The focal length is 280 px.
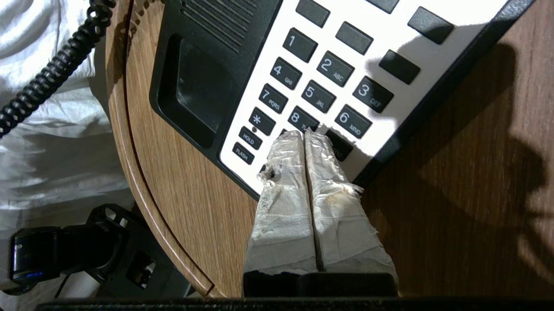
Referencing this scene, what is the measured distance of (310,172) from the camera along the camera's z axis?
0.107 m

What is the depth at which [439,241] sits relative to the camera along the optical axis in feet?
0.538

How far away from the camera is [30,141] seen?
438 millimetres

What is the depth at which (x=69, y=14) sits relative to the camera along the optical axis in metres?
0.327

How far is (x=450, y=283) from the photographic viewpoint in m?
0.167

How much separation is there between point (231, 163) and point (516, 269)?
0.560 ft

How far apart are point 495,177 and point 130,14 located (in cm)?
26.9

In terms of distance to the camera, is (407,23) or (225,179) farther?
(225,179)

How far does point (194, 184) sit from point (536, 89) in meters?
0.228

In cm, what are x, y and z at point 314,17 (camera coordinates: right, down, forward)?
(1.5, -6.0, 11.9)

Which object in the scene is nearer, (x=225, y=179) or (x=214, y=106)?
(x=214, y=106)

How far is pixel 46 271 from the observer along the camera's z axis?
423mm

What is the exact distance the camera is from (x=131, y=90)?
246 mm

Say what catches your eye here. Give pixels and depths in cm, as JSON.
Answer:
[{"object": "keys", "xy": [318, 95], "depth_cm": 13.0}]

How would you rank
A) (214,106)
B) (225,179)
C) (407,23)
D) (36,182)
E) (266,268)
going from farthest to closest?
(36,182)
(225,179)
(214,106)
(407,23)
(266,268)

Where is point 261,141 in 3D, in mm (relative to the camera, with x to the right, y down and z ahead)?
(-10, -9, 157)

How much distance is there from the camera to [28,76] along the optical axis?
0.342m

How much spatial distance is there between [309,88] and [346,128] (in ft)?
0.083
